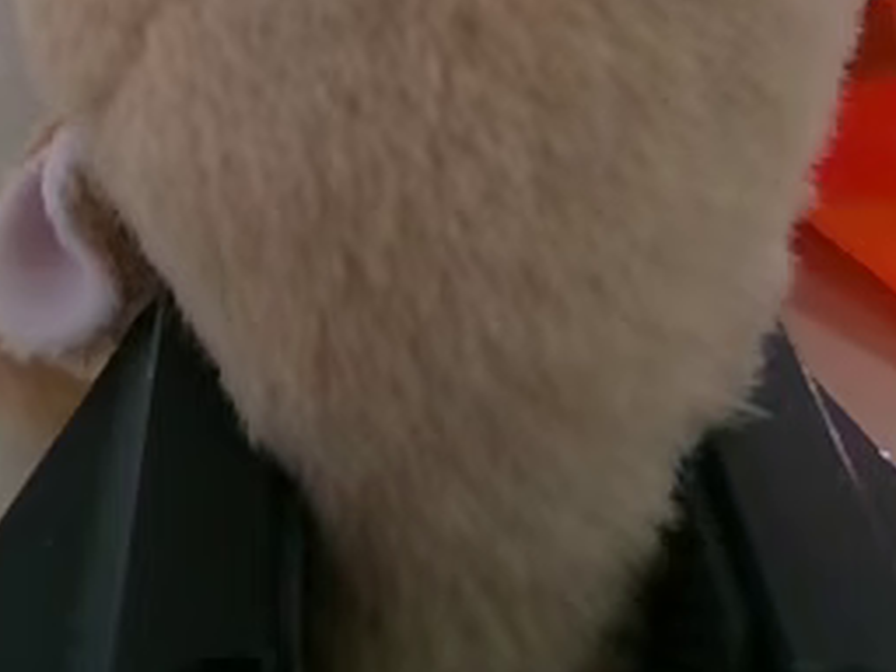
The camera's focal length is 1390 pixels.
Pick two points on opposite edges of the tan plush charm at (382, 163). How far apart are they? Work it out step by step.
True size ~ 4.2 cm
Edges: (27, 52), (785, 290)
Size in the image = sqrt((785 - 27)**2 + (290 - 52)**2) = 794 px
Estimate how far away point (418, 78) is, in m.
0.062
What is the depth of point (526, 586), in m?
0.065
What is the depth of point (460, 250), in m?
0.061
